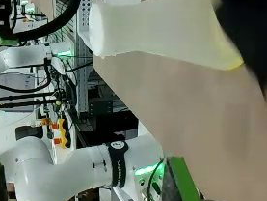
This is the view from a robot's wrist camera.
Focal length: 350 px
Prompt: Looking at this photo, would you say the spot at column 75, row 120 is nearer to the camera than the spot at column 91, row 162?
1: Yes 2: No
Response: 2

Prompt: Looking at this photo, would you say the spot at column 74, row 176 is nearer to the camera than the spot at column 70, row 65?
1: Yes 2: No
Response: 1

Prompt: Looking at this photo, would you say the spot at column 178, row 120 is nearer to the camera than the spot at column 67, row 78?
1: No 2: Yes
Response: 2

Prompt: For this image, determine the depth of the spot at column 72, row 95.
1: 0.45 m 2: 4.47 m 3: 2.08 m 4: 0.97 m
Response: 3

